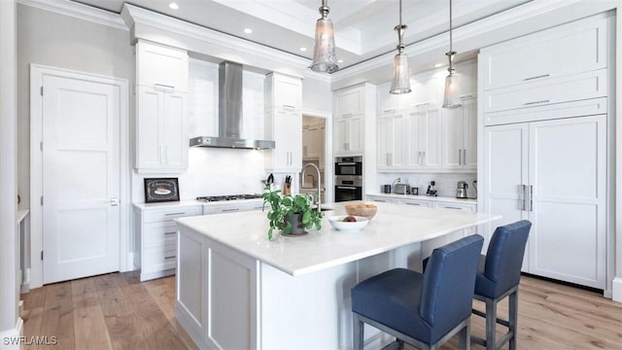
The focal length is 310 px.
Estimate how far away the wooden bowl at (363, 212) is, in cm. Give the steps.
Endpoints: (345, 207), (376, 212)
Actual size ≈ 23.3 cm
Size in pixels = √((376 − 345)² + (212 − 207)²) = 31 px
Depth = focal length × actual size / size in pixels = 310 × 23.3 / 31 = 233.0 cm
